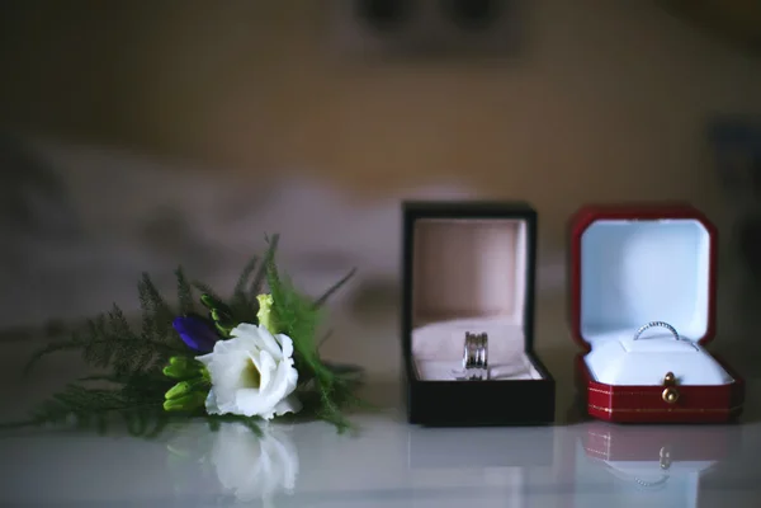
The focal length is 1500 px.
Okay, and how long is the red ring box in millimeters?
95
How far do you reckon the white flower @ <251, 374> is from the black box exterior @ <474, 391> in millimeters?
91
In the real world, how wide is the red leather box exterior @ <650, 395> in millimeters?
58
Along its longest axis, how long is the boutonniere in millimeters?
135
